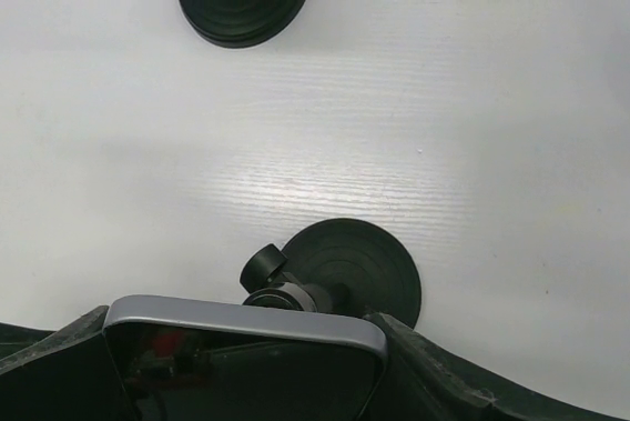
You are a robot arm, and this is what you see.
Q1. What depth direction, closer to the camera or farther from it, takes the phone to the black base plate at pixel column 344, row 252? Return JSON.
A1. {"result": "farther"}

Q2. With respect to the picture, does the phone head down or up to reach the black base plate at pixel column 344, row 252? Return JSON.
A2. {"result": "up"}

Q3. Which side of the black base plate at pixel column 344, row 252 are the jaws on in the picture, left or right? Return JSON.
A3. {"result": "left"}

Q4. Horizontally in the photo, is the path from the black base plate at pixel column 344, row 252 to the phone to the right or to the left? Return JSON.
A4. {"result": "left"}

